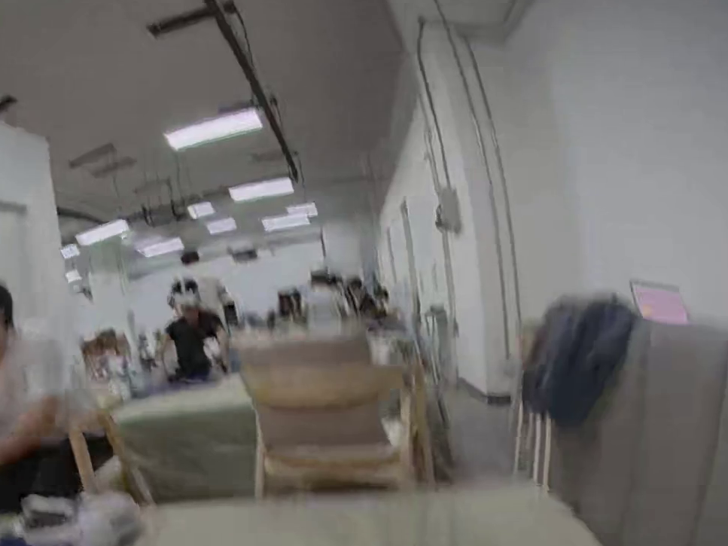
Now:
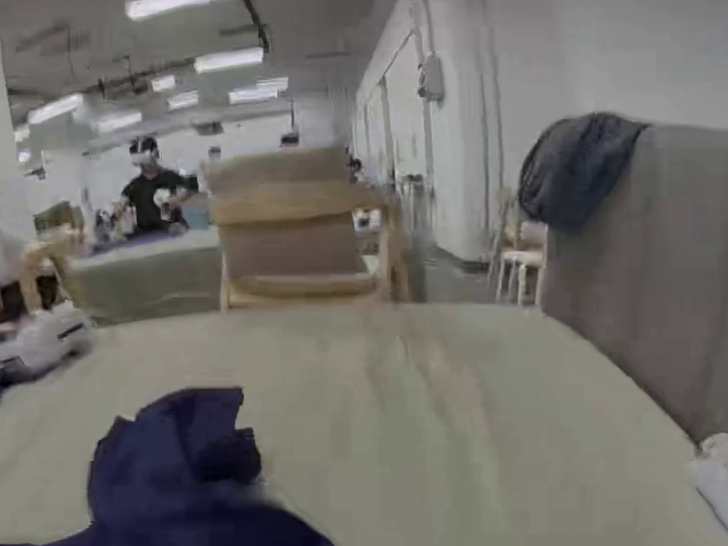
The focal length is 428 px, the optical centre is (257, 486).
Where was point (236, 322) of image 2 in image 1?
[269, 516]
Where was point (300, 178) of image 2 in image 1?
[329, 361]
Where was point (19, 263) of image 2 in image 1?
[70, 421]
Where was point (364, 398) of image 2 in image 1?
out of view
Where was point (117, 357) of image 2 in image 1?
out of view
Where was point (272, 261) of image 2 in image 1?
[304, 435]
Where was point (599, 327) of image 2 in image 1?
[593, 513]
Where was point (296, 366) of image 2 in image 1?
out of view
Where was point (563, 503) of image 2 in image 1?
out of view
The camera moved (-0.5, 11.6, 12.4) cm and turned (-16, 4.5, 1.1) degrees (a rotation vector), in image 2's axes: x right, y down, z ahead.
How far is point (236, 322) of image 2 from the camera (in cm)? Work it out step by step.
In image 1: (269, 516)
Lens distortion: too large to triangulate
Depth ≈ 75.5 cm
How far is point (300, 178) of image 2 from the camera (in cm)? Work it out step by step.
In image 1: (329, 361)
Lens distortion: too large to triangulate
Depth ≈ 86.3 cm
